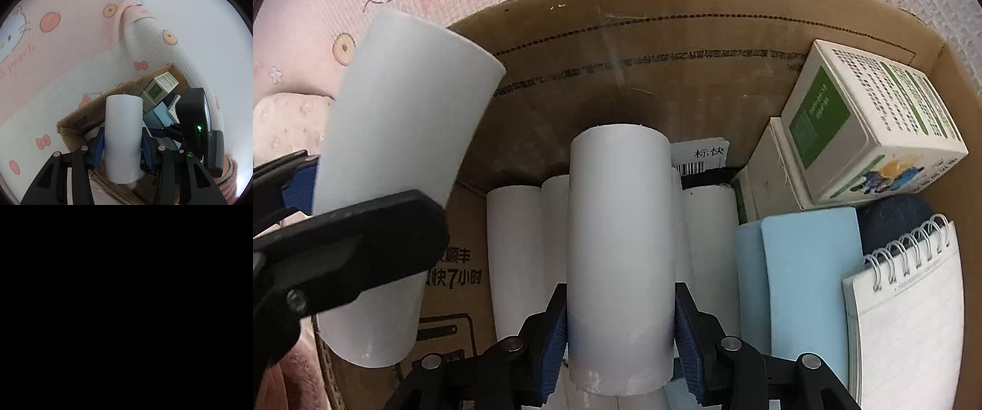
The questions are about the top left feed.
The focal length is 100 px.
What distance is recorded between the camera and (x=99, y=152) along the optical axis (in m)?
0.081

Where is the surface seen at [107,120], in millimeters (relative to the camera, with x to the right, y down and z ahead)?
(-20, 17, 104)

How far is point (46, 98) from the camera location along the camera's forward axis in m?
0.223

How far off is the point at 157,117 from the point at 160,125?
0.022 meters

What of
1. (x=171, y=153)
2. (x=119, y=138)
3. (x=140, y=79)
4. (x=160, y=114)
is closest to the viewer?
(x=171, y=153)

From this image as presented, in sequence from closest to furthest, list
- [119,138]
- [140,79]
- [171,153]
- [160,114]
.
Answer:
[171,153], [119,138], [140,79], [160,114]

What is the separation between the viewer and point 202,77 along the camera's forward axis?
221 mm

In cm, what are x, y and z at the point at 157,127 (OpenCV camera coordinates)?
(7.5, 5.4, 22.3)

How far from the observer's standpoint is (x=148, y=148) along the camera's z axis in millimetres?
81

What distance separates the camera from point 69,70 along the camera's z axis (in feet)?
0.880

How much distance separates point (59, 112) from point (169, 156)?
28.0 centimetres

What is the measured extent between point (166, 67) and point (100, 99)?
0.189 metres

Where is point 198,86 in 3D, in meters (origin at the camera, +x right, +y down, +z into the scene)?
(0.216, -0.055, 0.227)

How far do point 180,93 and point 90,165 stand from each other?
284 mm

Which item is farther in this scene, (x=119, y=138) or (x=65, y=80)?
(x=65, y=80)

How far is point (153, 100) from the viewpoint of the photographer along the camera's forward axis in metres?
0.226

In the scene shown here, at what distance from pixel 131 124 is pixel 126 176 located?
2.40 inches

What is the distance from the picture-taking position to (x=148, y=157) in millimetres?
75

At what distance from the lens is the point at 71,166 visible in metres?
0.061

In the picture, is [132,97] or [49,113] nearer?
[132,97]

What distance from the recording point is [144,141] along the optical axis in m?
0.096

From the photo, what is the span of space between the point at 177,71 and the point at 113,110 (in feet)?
0.767
